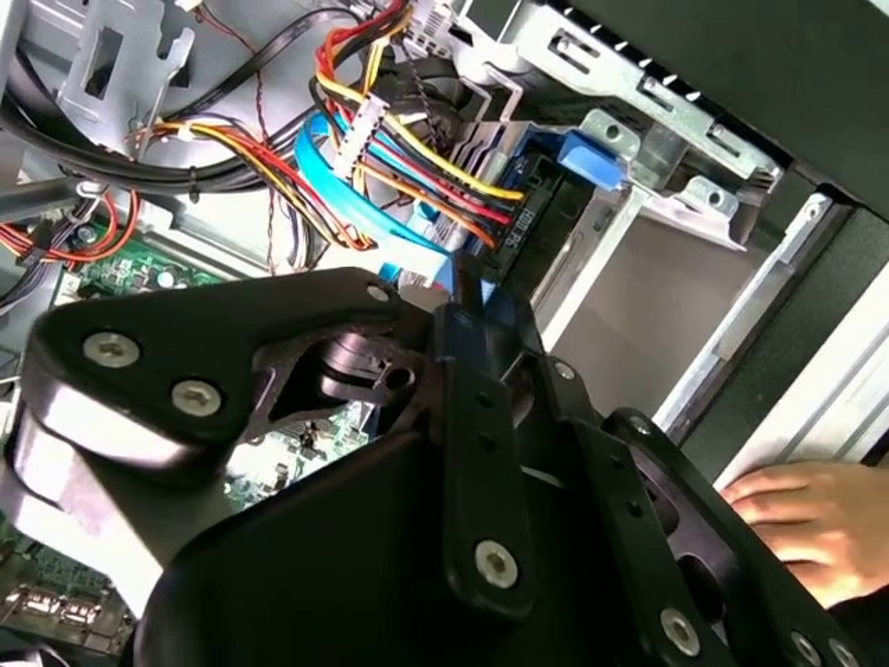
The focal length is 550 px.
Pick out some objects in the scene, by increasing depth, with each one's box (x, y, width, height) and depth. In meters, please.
- blue plastic latch: [558, 132, 66, 58]; 0.142 m
- black cable: [6, 50, 86, 97]; 0.162 m
- black cable: [0, 31, 379, 165]; 0.197 m
- black cable: [169, 8, 191, 112]; 0.255 m
- black cable: [285, 206, 41, 64]; 0.278 m
- green circuit board: [60, 239, 162, 64]; 0.282 m
- green circuit board: [33, 547, 77, 52]; 0.340 m

